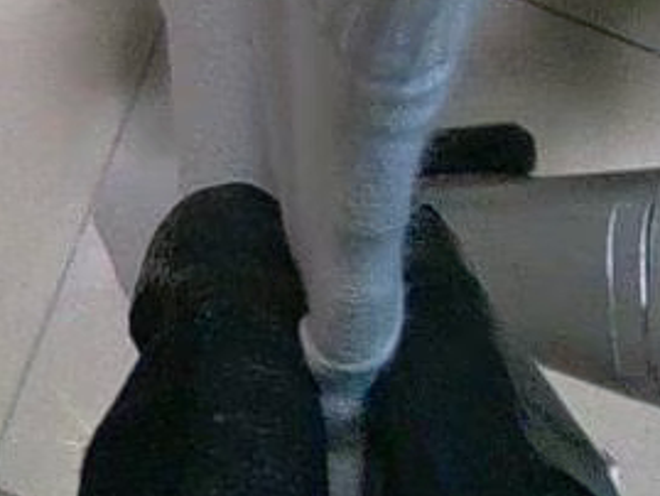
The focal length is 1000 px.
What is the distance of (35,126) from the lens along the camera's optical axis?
76.2 cm

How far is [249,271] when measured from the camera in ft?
0.23

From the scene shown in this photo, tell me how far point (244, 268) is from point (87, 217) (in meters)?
0.73

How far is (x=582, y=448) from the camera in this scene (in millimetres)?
68

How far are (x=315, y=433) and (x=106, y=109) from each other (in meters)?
0.73

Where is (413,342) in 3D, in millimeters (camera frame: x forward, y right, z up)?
(67, 5, -6)

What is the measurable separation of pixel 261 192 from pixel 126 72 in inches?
28.01

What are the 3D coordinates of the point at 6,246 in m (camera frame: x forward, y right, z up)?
(0.771, -0.256, 0.000)

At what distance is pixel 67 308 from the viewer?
78.6 centimetres

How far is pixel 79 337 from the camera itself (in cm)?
79.1

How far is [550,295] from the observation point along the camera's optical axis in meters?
0.37

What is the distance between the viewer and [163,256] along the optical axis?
0.07 metres

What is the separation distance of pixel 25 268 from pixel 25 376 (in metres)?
0.09

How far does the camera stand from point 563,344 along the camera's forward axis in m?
0.38

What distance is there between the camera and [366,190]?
64mm

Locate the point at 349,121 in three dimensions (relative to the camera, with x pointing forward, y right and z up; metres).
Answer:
(0.063, 0.001, 0.008)
